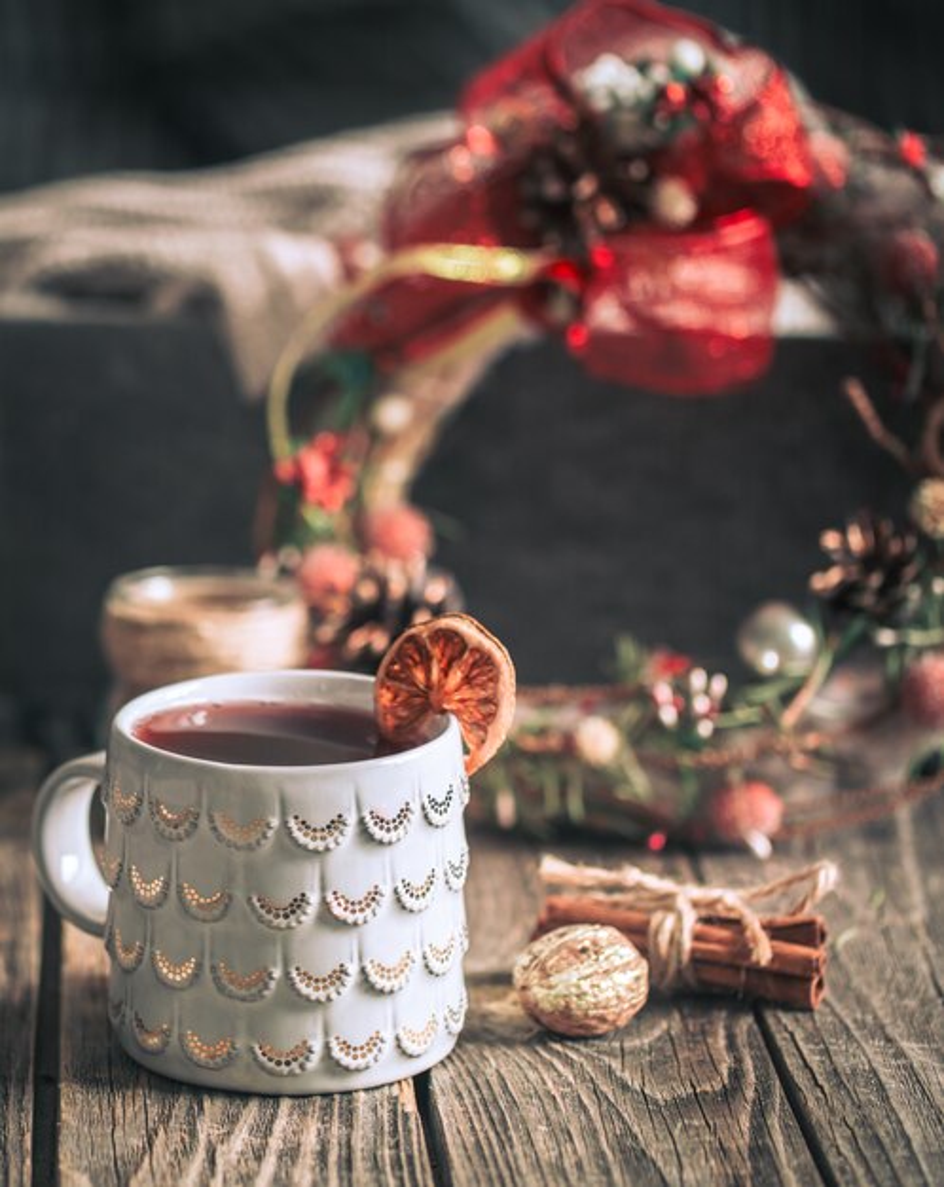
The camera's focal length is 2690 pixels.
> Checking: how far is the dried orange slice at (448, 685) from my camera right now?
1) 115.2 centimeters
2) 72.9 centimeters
2)
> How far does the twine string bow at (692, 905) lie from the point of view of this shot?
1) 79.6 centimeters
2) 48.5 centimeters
1)
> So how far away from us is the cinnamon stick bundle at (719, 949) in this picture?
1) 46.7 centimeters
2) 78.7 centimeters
2)
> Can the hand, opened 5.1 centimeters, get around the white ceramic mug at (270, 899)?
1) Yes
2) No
2)
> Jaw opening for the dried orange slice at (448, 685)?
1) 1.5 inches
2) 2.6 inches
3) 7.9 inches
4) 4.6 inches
1)
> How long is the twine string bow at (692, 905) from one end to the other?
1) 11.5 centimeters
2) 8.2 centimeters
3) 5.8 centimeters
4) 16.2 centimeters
2)
